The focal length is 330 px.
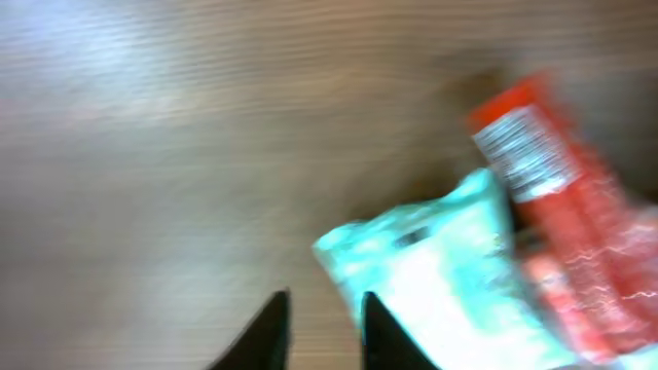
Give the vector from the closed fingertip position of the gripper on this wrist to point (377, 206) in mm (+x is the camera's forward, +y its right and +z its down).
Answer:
(70, 26, -24)

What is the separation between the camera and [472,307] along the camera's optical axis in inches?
5.67

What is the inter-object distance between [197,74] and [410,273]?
0.420ft

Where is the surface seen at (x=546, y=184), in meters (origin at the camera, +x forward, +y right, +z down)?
(0.121, 0.081, 0.000)

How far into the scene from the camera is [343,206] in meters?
0.166

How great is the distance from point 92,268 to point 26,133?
8.0 centimetres

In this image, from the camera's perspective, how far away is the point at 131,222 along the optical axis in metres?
0.178

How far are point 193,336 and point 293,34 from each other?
0.599ft

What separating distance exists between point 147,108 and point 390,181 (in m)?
0.119

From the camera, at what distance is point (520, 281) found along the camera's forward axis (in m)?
0.140

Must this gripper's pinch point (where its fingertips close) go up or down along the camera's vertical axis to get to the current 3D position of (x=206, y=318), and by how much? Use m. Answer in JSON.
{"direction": "down", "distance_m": 0.045}

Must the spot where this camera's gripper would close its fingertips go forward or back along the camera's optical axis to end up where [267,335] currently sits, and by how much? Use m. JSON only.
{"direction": "back", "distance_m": 0.028}

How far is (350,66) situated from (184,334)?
184mm

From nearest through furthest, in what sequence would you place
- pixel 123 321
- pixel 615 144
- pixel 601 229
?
pixel 601 229 < pixel 615 144 < pixel 123 321

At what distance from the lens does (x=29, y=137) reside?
0.540 ft

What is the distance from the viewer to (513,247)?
0.459ft

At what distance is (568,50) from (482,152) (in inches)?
2.02

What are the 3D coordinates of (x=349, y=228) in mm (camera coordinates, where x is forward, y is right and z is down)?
(158, 11, 21)

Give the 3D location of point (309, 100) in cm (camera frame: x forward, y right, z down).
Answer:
(14.9, -0.7, -3.7)

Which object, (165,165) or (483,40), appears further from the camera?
(165,165)

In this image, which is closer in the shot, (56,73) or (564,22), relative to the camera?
(564,22)

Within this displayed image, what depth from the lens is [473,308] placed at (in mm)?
144

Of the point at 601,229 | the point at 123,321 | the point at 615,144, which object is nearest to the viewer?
the point at 601,229

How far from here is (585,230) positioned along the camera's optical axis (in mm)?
121

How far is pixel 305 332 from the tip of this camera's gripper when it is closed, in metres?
0.115

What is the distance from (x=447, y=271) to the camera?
0.460 ft

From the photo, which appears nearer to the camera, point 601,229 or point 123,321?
point 601,229
